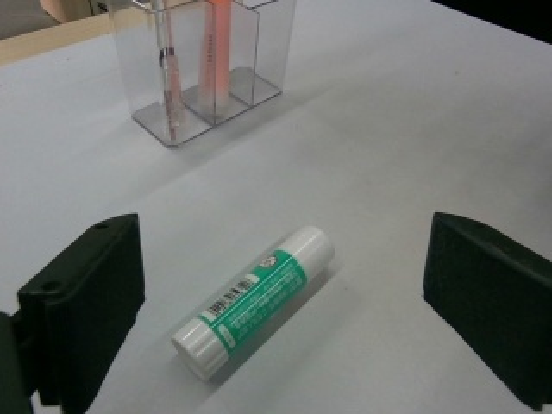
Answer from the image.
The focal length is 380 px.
Work out how much farther the point at (223, 287) lies from the camera than the glue stick at (256, 299) does.
Options: 5.3 cm | 2.8 cm
2.8 cm
Work out how much farther the point at (52, 150) lies from the camera than the point at (470, 256) does.
Options: 18.2 cm | 9.3 cm | 35.7 cm | 70.1 cm
18.2 cm
Work out how much farther the point at (457, 42) lies from the camera than the point at (218, 249) does.
Options: 142.7 cm | 22.7 cm | 41.8 cm | 77.3 cm
22.7 cm
Work out how much farther the point at (376, 273) lies from the camera than the point at (192, 314) does.
Options: 3.0 cm | 1.5 cm
3.0 cm
So how far is the point at (52, 150) from the glue stick at (256, 299)?
Options: 40.8 cm | 9.4 cm | 19.5 cm | 85.0 cm
19.5 cm
The point at (192, 314) from the point at (218, 249), distance?
Options: 4.4 cm | 2.2 cm
4.4 cm
Estimate the real-world distance between the point at (223, 287) and the point at (376, 273).
Options: 39.3 cm | 81.5 cm | 9.1 cm | 18.9 cm
9.1 cm
